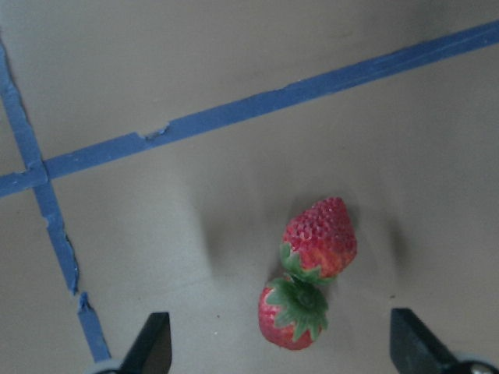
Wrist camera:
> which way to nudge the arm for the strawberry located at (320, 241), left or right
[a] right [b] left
[a] right
